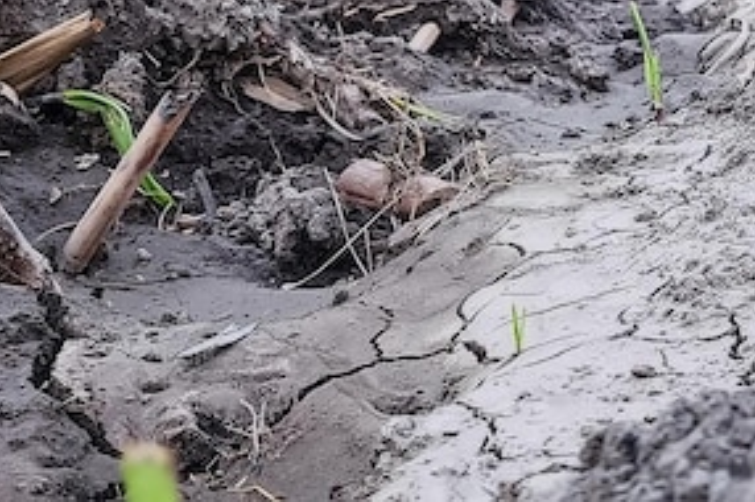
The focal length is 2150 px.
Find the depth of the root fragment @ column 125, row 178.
99.0 centimeters

